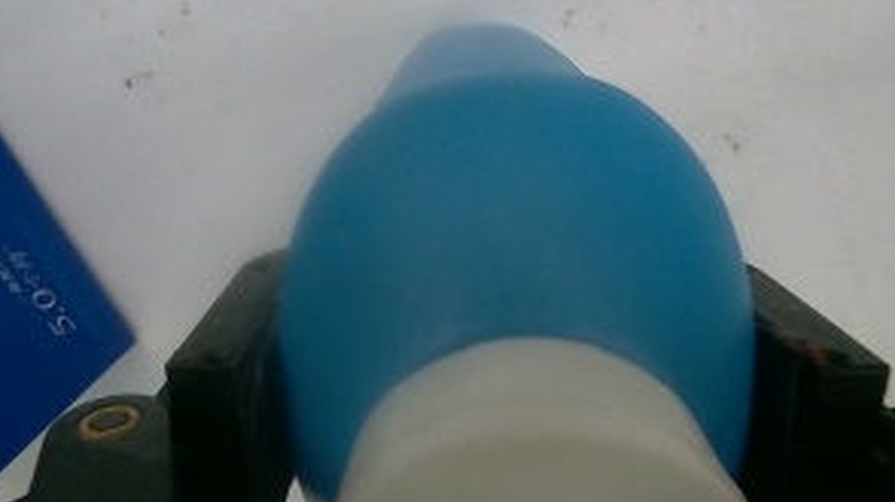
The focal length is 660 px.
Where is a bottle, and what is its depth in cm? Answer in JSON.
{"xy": [515, 311], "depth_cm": 7.0}
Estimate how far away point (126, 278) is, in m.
0.234
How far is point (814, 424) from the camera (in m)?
0.073
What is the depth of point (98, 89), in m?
0.212
